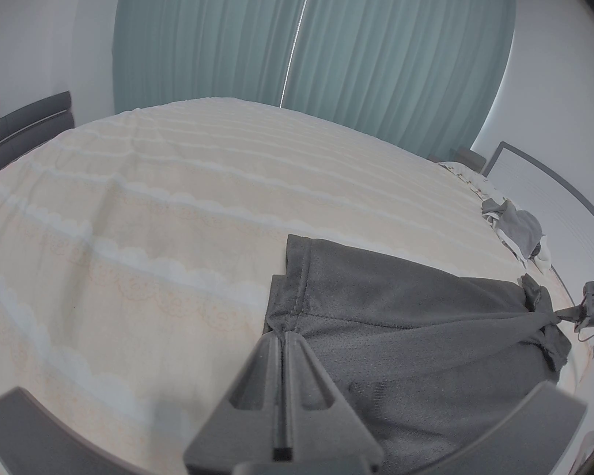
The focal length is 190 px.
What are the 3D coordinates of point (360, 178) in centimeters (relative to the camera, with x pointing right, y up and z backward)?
(11.5, 10.6, -33.1)

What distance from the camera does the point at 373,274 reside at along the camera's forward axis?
144 millimetres

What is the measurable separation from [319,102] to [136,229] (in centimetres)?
146.9

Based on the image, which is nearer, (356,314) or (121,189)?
(356,314)

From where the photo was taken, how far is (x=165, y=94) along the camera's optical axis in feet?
3.646

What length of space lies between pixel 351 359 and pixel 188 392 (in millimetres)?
87

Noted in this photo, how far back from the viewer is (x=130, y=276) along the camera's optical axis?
9.3cm

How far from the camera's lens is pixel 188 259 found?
0.382 feet

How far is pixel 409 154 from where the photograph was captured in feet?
3.121

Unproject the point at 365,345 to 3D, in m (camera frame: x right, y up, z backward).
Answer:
(0.043, -0.067, -0.105)

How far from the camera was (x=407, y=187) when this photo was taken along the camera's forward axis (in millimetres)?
395

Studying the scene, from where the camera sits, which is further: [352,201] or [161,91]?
[161,91]

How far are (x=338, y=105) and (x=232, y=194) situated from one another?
140.9 cm

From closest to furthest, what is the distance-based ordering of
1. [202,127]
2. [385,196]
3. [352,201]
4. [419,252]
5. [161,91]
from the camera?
1. [419,252]
2. [352,201]
3. [385,196]
4. [202,127]
5. [161,91]

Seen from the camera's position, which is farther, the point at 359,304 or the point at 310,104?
the point at 310,104

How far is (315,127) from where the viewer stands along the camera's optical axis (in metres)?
0.668

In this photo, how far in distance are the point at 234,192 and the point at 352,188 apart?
0.586 ft

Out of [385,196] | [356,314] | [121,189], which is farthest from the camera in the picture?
[385,196]

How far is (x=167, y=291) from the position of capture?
0.096m

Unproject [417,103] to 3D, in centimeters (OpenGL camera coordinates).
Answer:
(93.0, 100.0, -112.8)

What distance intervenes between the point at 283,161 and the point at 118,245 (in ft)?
0.825

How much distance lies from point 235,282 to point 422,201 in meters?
0.401

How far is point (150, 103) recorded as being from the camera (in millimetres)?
1145
